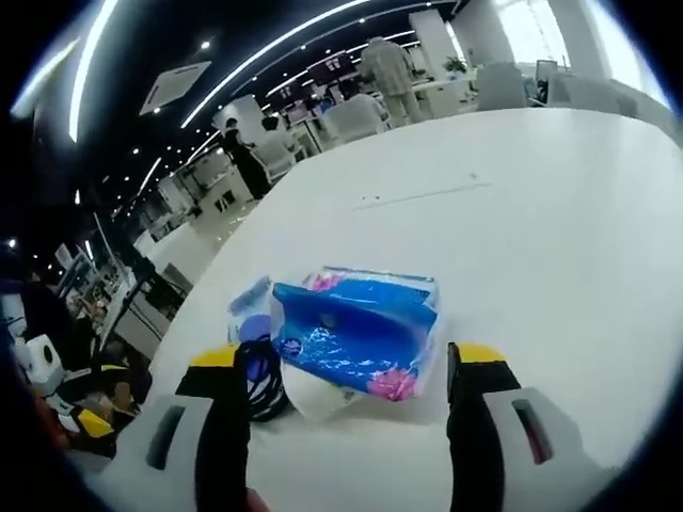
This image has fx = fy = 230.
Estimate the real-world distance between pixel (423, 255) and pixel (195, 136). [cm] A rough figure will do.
Best guess: 636cm.

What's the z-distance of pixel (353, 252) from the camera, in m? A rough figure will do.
Its depth is about 0.35m.

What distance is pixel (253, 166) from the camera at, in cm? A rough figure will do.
It's about 301cm away.

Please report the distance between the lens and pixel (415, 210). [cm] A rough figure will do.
Close to 36cm.

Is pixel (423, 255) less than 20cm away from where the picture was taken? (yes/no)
No.

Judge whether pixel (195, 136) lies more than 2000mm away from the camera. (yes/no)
Yes.

